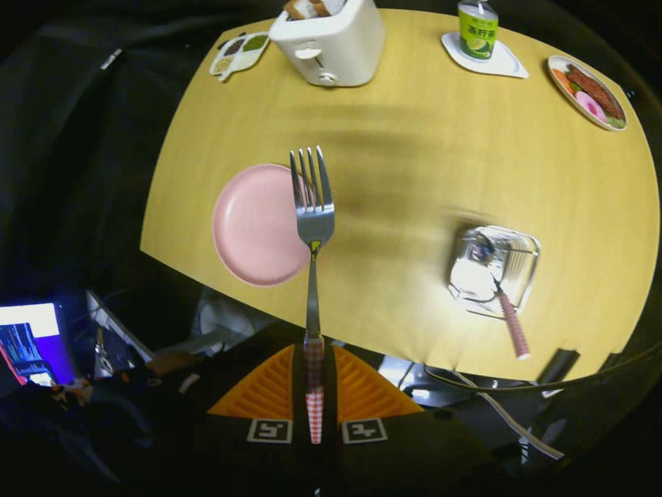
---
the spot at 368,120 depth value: 364 mm
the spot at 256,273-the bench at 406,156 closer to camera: the bench at 406,156
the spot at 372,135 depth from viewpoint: 363 mm
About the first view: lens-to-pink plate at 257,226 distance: 428 mm
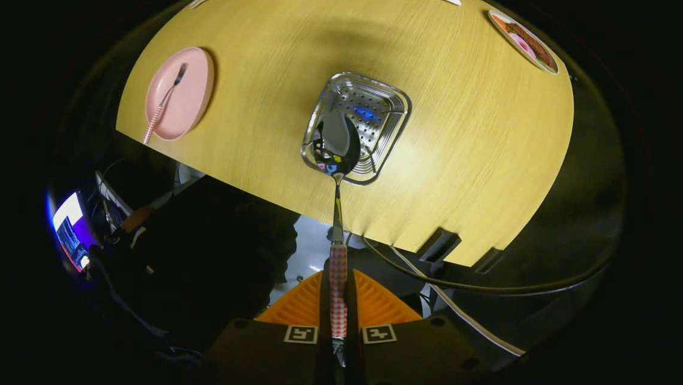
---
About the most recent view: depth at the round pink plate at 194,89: 225 mm
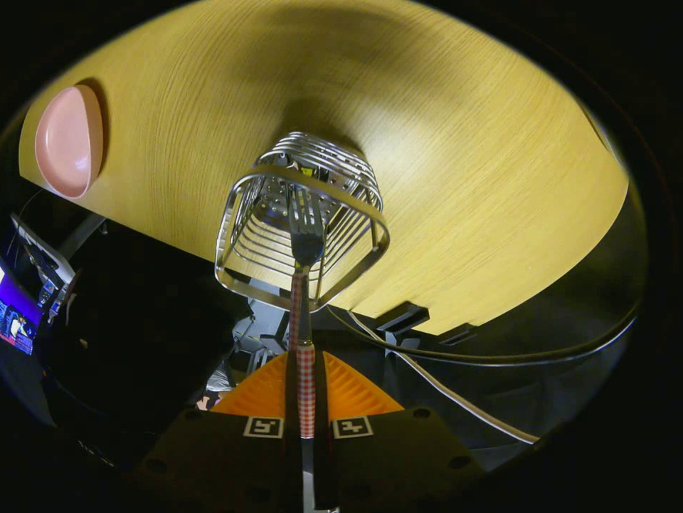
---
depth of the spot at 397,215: 207 mm
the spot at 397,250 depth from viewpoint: 244 mm
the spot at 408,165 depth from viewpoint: 167 mm
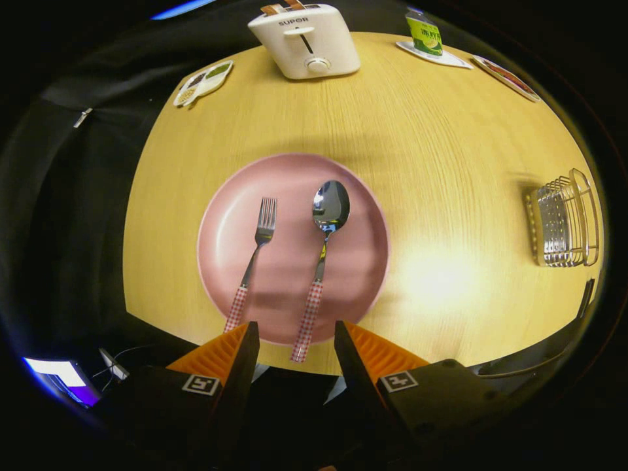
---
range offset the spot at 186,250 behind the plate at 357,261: 73 mm
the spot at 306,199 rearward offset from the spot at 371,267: 31 mm
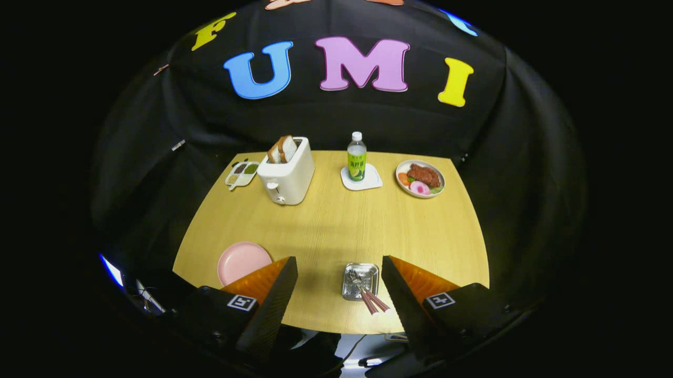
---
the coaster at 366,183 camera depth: 617 mm
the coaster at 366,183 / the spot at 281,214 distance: 326 mm
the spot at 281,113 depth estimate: 702 mm
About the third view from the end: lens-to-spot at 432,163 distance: 162 mm
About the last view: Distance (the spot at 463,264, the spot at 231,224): 784 mm
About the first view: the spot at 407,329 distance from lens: 354 mm
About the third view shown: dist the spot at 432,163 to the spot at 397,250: 113 mm
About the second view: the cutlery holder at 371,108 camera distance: 218 mm
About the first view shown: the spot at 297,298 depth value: 411 mm
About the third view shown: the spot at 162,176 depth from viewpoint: 174 mm
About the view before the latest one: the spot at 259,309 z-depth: 214 mm
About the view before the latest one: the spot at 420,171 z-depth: 194 mm
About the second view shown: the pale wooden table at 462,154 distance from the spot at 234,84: 365 mm
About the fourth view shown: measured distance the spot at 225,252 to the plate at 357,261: 148 mm
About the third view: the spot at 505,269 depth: 257 mm
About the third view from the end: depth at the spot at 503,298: 317 mm
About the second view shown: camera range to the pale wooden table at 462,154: 245 mm
